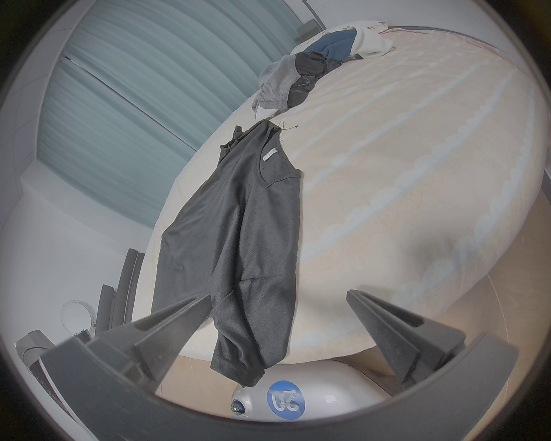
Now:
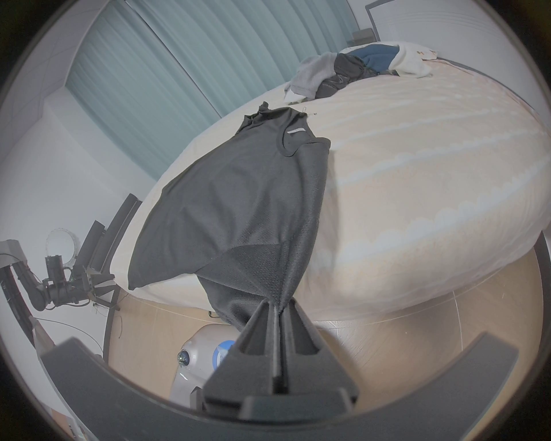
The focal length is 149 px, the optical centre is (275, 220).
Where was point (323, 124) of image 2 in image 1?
[311, 137]
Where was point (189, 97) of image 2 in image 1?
[159, 139]
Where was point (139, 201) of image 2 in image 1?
[141, 254]
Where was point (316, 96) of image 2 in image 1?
[288, 105]
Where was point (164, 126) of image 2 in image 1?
[143, 173]
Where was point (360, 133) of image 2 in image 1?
[360, 140]
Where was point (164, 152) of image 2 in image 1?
[150, 199]
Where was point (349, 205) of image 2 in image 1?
[385, 242]
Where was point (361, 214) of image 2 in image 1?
[401, 251]
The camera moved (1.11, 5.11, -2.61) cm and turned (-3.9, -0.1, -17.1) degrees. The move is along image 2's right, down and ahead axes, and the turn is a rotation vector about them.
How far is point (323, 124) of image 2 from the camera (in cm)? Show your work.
Same point in image 1: (311, 137)
Lens distortion: too large to triangulate
Depth ≈ 24.4 cm
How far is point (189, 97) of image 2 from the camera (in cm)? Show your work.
Same point in image 1: (159, 139)
Lens distortion: too large to triangulate
Depth ≈ 116.7 cm
